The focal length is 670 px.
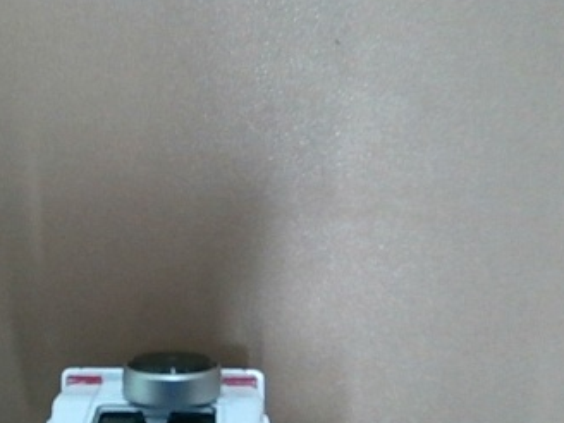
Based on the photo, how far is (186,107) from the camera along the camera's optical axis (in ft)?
0.552

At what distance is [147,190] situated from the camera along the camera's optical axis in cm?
16.7

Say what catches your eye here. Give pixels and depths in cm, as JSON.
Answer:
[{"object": "white jeep toy", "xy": [76, 422], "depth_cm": 12.9}, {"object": "grey spare wheel", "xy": [169, 379], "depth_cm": 13.3}]

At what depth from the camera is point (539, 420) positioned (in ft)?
0.598

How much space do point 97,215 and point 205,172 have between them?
1.17 inches

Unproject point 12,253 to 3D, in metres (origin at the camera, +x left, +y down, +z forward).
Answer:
(0.069, 0.011, 0.164)

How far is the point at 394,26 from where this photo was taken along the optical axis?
17.4cm

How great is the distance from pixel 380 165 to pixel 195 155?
0.155ft

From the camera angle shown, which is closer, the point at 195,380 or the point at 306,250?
the point at 195,380

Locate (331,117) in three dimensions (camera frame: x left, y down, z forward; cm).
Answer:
(-1.2, -2.3, 17.3)

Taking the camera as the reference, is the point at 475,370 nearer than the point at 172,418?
No

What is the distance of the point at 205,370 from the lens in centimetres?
13.9

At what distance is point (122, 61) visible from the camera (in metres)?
0.166

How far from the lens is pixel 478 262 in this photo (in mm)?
179

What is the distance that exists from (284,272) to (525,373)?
7.0 cm

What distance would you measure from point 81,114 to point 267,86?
0.047 meters

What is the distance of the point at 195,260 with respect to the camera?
0.170 meters
